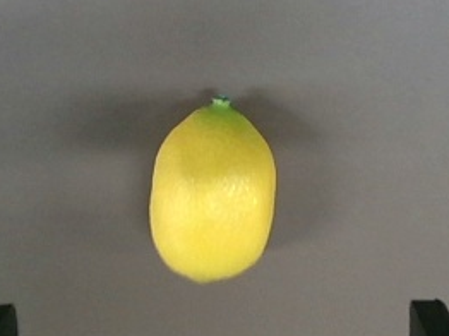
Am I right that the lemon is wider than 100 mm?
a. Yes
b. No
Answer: b.
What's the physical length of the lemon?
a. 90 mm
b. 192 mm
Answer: a.
